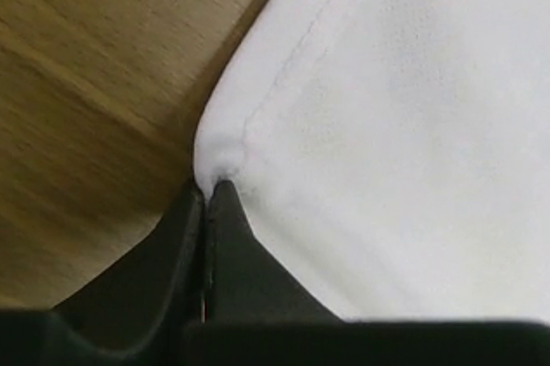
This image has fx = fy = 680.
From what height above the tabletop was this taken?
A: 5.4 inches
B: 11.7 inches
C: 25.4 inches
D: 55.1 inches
A
